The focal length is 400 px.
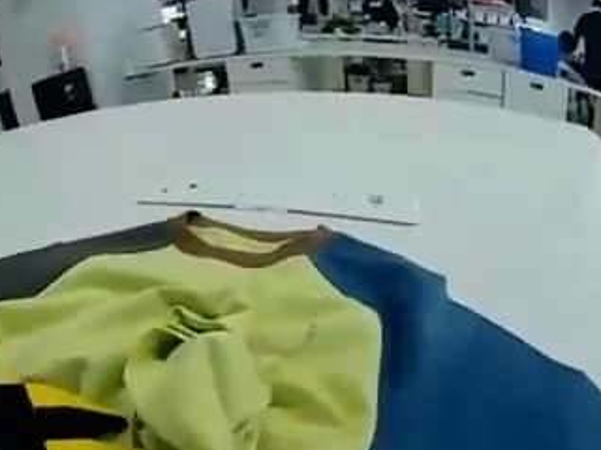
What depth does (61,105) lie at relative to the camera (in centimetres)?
219.9

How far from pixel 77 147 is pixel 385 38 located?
4.547m

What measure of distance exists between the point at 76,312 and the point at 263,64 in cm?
212.4

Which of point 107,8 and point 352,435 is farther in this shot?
point 107,8

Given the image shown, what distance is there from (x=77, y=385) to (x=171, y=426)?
0.097m

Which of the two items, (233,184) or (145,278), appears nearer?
(145,278)

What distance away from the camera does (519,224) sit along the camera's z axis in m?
0.356

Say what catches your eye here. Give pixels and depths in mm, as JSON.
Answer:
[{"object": "thin white strip", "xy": [282, 203], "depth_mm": 396}]

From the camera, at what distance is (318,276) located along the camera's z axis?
0.919ft

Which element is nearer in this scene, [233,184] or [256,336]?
[256,336]

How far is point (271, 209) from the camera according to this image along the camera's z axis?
0.387m

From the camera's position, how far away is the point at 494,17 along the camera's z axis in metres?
4.522

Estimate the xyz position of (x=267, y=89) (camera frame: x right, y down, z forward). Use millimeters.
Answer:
(-160, -787, 2193)

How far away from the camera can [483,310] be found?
0.820 ft

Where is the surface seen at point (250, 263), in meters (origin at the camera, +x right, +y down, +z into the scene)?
(-0.038, 0.029, 0.298)

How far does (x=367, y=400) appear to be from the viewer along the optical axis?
182 mm

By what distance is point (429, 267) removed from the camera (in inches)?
11.63

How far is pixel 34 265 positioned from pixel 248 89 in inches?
81.24
